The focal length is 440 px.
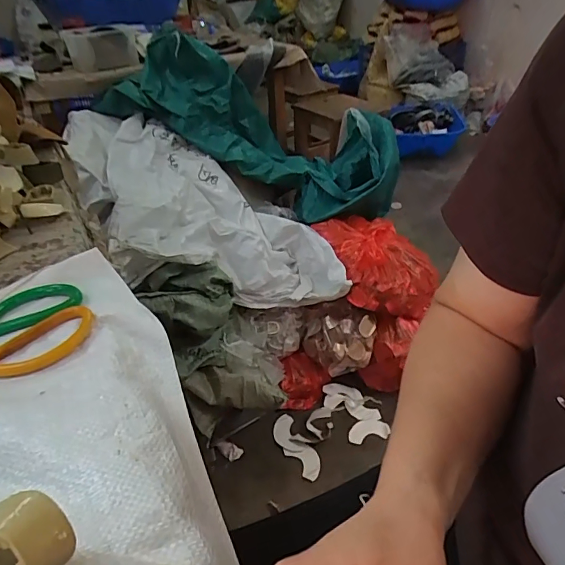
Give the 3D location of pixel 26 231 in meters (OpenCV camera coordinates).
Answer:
(-0.306, -0.061, 0.530)

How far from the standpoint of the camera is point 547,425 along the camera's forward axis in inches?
9.77

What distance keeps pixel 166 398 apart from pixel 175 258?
0.54 meters

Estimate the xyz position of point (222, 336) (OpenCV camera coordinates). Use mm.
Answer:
(-133, 122, 990)

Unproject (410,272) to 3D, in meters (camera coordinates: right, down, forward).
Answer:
(0.337, -0.027, 1.165)

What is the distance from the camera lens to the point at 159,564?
22.8 centimetres

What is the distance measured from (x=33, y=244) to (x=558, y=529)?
1.776ft

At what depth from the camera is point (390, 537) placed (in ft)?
0.60

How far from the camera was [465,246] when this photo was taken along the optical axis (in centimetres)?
30.0

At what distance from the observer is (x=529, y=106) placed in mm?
224

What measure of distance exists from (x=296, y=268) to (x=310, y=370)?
10.53 inches

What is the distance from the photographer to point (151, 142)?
3.639ft

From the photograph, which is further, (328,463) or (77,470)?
(328,463)

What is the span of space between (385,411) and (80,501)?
3.247 ft

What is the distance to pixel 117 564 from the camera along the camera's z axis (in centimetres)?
22.4

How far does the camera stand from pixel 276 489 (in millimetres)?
991

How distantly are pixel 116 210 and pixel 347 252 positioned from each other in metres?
0.57

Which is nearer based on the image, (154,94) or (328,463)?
(328,463)

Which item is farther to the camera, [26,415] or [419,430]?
[26,415]

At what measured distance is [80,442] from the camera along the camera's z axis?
285 mm

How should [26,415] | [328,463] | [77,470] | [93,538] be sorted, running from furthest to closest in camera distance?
[328,463] > [26,415] > [77,470] > [93,538]

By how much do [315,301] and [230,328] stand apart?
0.22m

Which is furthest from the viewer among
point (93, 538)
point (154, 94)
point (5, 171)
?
point (154, 94)
